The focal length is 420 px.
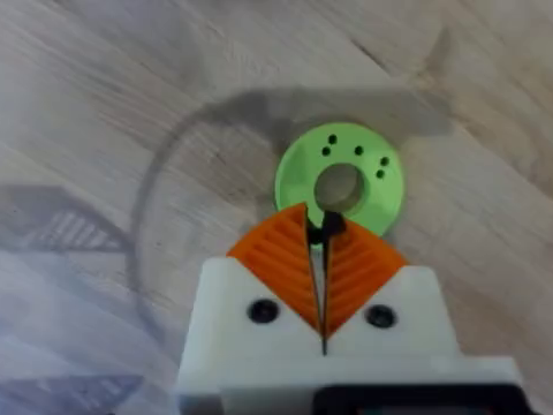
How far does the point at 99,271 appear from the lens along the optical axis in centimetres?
30.4

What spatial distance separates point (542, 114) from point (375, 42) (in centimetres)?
13.5

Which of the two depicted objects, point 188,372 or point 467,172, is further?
point 467,172

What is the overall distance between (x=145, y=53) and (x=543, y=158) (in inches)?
11.33

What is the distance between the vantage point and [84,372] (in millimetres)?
319

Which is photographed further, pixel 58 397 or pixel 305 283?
pixel 58 397

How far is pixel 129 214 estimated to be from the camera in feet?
0.969

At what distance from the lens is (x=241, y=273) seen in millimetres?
156

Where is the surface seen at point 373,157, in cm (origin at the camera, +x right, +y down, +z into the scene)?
(6.4, -3.3, 27.3)

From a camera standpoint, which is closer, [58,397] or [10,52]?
[10,52]

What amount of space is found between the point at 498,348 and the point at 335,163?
0.688 ft

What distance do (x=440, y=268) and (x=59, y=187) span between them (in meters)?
0.274

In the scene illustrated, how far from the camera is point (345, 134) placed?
10.60 inches

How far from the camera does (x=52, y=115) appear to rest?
0.279 metres

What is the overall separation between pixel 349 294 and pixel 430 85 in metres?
0.194

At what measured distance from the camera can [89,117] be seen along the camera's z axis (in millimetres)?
280

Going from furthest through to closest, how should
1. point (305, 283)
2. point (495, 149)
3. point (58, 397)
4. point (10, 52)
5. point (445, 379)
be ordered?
1. point (58, 397)
2. point (495, 149)
3. point (10, 52)
4. point (305, 283)
5. point (445, 379)

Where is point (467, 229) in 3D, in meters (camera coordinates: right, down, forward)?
(0.144, 0.017, 0.307)

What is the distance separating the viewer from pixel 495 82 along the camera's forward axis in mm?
284

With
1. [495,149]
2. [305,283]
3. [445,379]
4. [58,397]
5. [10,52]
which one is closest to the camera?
[445,379]

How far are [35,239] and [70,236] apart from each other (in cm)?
2.3

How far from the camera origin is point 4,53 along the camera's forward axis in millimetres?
270

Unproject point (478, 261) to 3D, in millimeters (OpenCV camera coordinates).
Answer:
(156, 41, 313)
